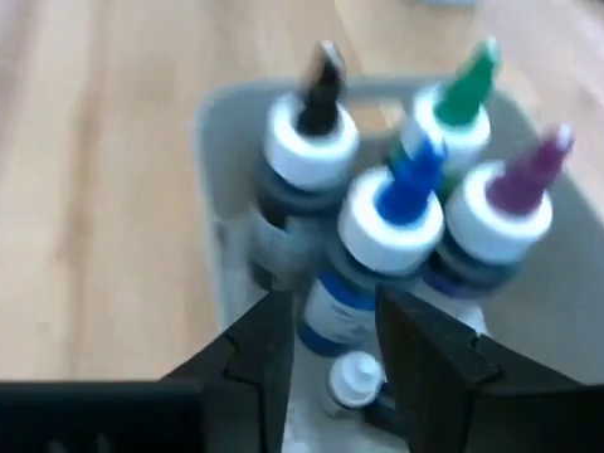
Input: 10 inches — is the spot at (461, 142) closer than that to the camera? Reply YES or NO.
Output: YES
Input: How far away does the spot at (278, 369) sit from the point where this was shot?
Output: Around 2.9 inches.
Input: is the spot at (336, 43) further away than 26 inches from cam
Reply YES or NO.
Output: NO
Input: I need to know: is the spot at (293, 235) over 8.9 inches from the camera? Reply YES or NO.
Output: NO
